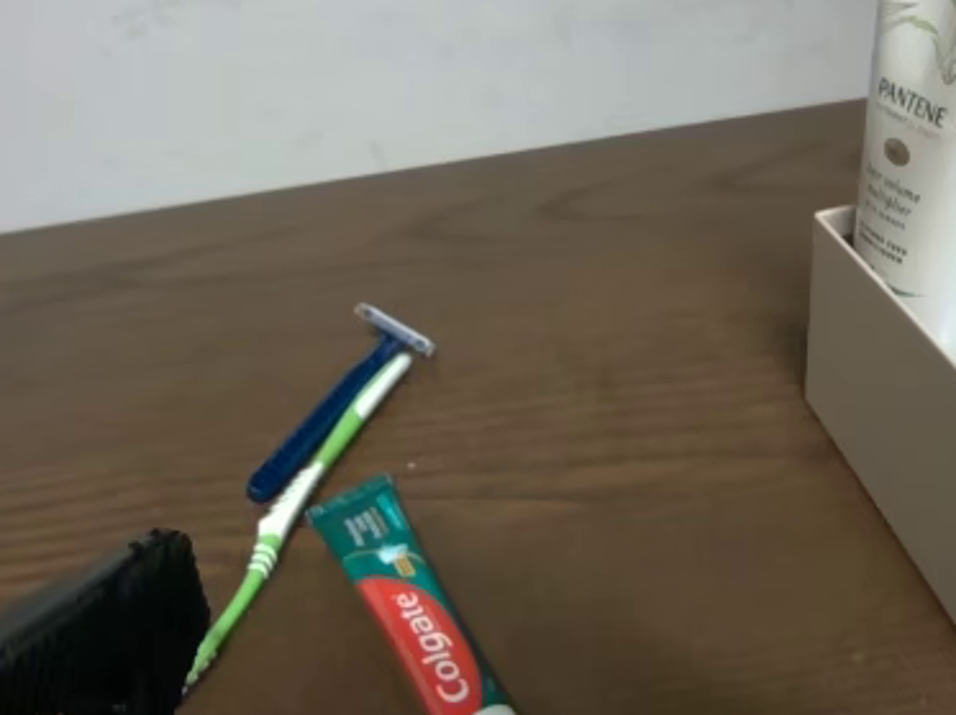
- Would the green toothbrush at (280,516) survive a crop that discards the right half of the image?
= yes
- Would nudging the green toothbrush at (280,516) a little to the left in the camera's view make the gap between the green toothbrush at (280,516) and the gripper smaller or larger?
= larger
